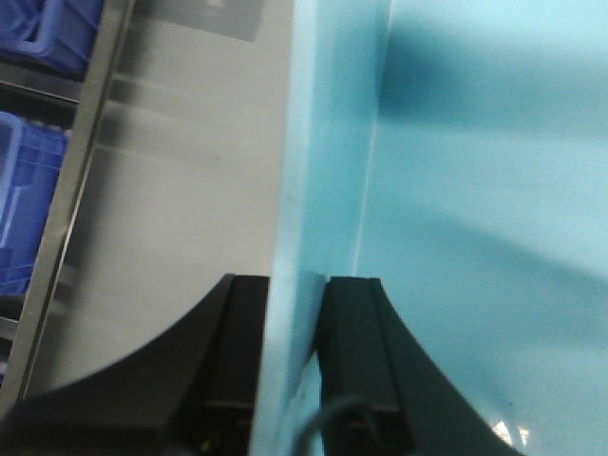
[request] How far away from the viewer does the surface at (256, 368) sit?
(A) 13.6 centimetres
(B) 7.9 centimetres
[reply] (B) 7.9 centimetres
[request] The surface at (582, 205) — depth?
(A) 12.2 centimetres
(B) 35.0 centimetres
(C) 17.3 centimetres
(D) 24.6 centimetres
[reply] (C) 17.3 centimetres
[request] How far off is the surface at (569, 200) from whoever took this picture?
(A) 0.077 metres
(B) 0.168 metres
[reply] (B) 0.168 metres
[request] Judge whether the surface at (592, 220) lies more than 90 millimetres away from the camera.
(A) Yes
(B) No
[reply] (A) Yes
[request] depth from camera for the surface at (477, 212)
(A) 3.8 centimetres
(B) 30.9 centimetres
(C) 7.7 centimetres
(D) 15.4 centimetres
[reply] (D) 15.4 centimetres
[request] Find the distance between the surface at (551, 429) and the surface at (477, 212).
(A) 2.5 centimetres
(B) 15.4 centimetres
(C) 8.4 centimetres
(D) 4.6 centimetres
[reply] (C) 8.4 centimetres
